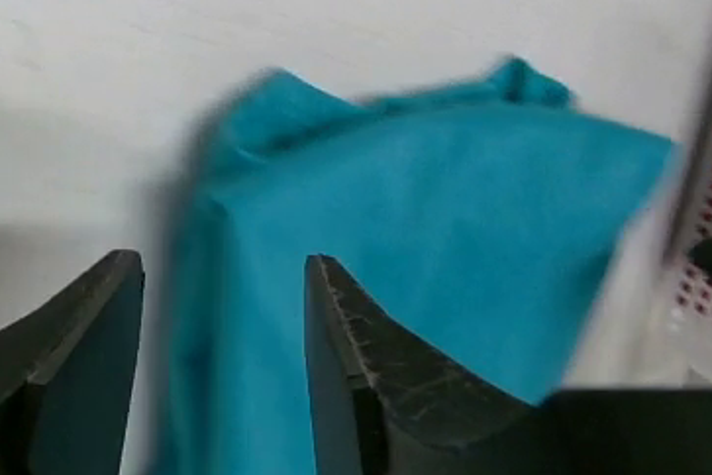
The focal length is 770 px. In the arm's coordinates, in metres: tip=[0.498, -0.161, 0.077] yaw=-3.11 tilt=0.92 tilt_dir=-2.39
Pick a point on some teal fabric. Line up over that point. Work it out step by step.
Teal fabric: pixel (473, 201)
Going straight down, the gripper lands at: (60, 196)
Offset right in the image ≈ 0.136 m
Offset up in the image ≈ -0.027 m
Image right, in the arm's axes = (cos(yaw), sin(yaw)) = (cos(-3.11), sin(-3.11)) = (-1.000, -0.032)
Image up, in the arm's axes = (-sin(yaw), cos(yaw)) = (0.032, -1.000)
Move = offset right * image right + offset up * image up = 0.136 * (-1.000, -0.032) + (-0.027) * (0.032, -1.000) = (-0.137, 0.023) m
New position = tip + move = (0.498, -0.161) + (-0.137, 0.023) = (0.361, -0.138) m
Distance to move = sqrt((-0.137)^2 + 0.023^2) = 0.139 m
Lined up before the move (within 0.02 m)? 0.139 >= 0.02, so no
